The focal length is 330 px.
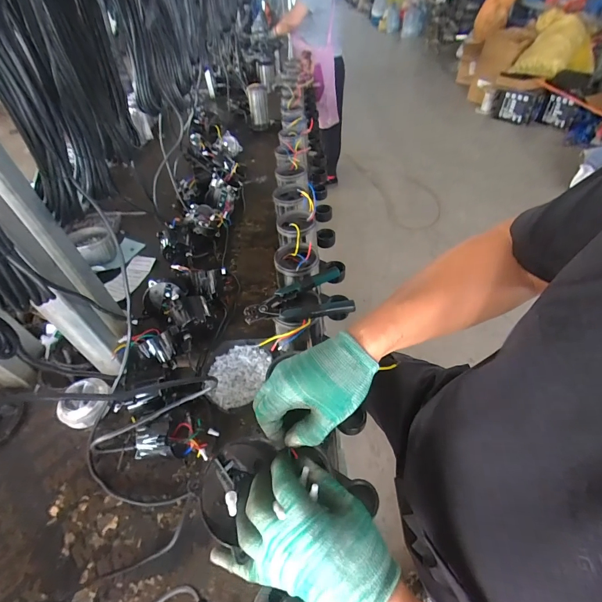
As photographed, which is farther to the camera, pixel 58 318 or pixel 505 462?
pixel 58 318

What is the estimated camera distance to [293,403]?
0.320 meters

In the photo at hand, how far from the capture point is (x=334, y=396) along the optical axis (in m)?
0.315

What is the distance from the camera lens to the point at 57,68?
47.7 centimetres

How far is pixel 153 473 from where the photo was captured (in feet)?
1.894

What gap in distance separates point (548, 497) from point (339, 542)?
0.160 meters

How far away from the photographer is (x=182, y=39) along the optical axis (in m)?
0.986

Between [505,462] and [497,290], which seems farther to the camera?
[497,290]

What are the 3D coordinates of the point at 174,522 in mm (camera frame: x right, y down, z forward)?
(-205, 358, 529)

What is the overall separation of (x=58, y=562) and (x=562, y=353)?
715 millimetres

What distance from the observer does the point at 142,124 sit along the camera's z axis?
1.515 m

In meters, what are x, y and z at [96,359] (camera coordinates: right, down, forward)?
(-0.392, 0.112, 0.625)

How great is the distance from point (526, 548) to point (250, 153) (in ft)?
4.874

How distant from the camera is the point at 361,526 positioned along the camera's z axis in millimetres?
288

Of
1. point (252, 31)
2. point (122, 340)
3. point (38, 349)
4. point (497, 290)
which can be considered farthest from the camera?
point (252, 31)

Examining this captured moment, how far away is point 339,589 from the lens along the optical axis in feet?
0.891

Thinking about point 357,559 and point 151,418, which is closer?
point 357,559

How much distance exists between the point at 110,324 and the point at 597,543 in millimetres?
688

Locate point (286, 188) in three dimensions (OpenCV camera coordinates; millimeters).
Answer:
(-37, -296, 859)

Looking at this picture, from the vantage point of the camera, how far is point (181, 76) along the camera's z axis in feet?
3.139

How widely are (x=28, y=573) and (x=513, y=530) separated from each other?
2.169 feet

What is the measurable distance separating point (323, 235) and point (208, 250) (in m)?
0.344

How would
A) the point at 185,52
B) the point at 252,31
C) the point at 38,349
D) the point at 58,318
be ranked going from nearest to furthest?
the point at 58,318
the point at 38,349
the point at 185,52
the point at 252,31
